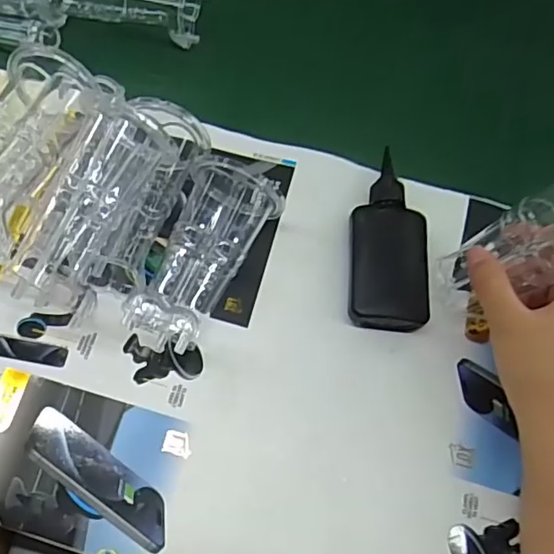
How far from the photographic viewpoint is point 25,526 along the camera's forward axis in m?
0.321

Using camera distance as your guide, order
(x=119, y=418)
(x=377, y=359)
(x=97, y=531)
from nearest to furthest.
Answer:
(x=97, y=531)
(x=119, y=418)
(x=377, y=359)

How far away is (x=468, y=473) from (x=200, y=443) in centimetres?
18.0

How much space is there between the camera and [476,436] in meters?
0.390

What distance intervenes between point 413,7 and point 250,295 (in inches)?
18.29

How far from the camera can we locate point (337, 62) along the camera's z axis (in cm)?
75.6

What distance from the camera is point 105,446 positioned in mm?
351

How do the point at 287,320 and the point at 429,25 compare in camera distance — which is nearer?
the point at 287,320

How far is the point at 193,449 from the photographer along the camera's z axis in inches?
14.07

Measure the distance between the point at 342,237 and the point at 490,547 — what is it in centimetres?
23.1

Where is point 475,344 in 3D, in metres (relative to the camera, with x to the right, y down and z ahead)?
(0.141, 0.051, 0.424)

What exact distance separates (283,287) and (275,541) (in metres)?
0.175

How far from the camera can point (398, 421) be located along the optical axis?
1.268ft

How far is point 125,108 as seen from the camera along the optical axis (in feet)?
1.322

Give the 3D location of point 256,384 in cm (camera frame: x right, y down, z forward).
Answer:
(-1.5, 7.6, 38.4)

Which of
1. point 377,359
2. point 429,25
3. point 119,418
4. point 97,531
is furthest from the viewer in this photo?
point 429,25

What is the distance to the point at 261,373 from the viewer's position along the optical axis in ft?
1.273

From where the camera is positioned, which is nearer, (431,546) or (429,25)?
(431,546)

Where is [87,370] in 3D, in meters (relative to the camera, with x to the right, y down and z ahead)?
(-0.131, 0.065, 0.370)

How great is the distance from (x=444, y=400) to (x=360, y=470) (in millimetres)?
79

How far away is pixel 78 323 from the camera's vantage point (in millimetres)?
382

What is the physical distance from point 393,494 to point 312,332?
0.395 feet

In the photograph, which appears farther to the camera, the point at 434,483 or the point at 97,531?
the point at 434,483
